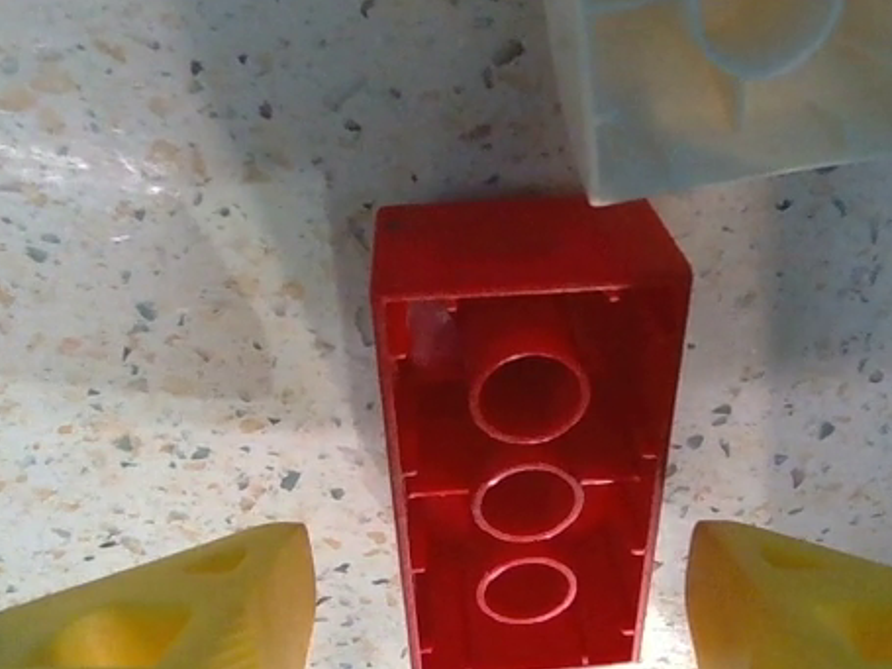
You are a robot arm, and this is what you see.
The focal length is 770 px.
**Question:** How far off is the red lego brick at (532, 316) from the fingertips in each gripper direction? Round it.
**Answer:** The red lego brick is 0 centimeters to the right, 3 centimeters up and 0 centimeters forward.

